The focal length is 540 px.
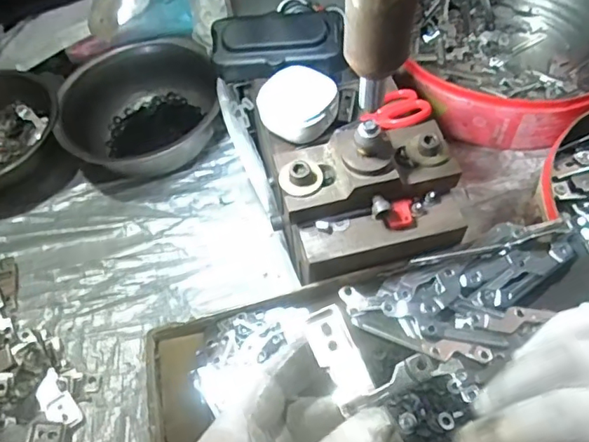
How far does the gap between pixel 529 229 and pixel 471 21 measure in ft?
1.093

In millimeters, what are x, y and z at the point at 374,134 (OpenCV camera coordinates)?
(50, -54, 335)

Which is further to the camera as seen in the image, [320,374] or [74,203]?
[74,203]

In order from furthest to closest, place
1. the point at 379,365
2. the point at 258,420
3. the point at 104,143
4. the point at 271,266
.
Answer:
the point at 104,143 → the point at 271,266 → the point at 379,365 → the point at 258,420

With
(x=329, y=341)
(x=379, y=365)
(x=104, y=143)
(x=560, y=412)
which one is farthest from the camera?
(x=104, y=143)

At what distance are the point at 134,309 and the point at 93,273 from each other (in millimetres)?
53

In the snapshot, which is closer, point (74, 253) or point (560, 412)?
point (560, 412)

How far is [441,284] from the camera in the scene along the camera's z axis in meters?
0.364

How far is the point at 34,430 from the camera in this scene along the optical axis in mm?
393

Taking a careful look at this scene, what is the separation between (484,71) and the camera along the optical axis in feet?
1.867

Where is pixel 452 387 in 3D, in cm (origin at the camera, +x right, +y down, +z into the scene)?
(9.8, 10.3, 33.1)

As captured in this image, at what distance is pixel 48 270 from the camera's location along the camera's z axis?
476 millimetres

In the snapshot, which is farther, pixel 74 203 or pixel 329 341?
pixel 74 203

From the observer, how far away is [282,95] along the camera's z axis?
15.57 inches

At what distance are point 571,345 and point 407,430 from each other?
12.6cm

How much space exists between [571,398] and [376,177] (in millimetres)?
182

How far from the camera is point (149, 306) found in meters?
0.453

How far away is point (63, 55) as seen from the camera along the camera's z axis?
547 mm

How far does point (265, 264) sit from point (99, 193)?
0.183 meters

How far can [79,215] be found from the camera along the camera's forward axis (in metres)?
0.507

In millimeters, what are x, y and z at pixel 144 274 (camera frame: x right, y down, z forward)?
(-132, 47, 470)

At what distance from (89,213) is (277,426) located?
0.330 meters

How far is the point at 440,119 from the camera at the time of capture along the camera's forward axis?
0.521 m
